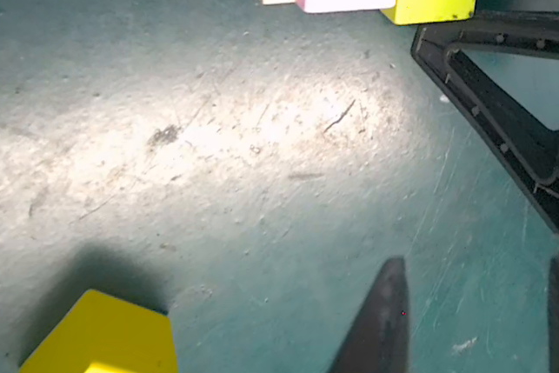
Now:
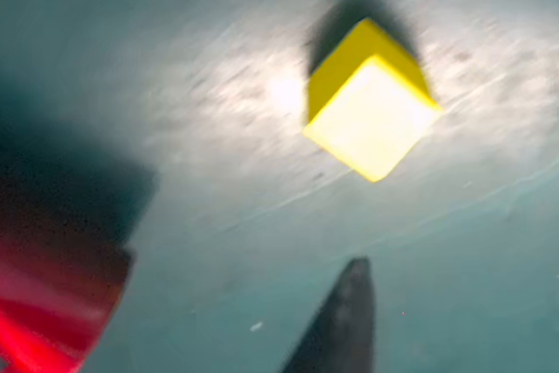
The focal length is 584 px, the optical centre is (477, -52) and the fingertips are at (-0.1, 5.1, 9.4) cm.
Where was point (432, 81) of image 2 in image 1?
[177, 334]
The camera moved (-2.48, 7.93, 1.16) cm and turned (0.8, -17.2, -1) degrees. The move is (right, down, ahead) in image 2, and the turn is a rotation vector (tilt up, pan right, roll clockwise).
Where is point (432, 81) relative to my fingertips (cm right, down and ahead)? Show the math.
Match in image 1: (177, 334)
Lens distortion: small, but non-square pixels can throw off triangulation
Depth ≈ 21.6 cm
Right of the camera ≈ -1.7 cm
Down from the camera ≈ 4.5 cm
Offset = (right, down, depth) - fingertips = (-1.7, 4.5, 21.6) - (-0.1, 5.1, 9.4) = (-1.6, -0.6, 12.2) cm
Would closing now pinch that exact spot? no
